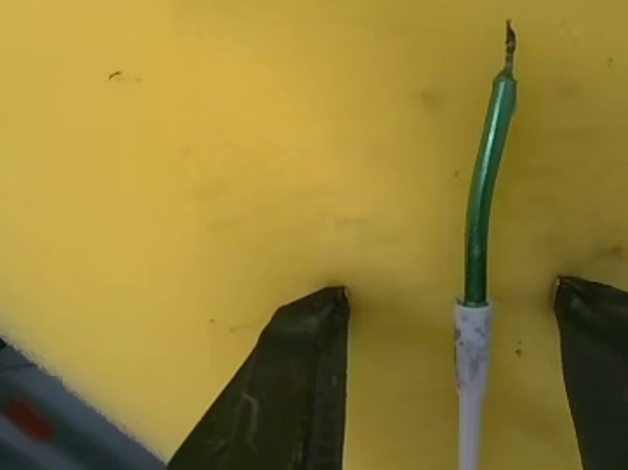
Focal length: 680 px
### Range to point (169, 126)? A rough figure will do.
10cm

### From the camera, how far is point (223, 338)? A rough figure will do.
10cm

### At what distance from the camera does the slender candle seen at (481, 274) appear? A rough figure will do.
9cm

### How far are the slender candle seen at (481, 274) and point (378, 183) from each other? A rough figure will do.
2cm

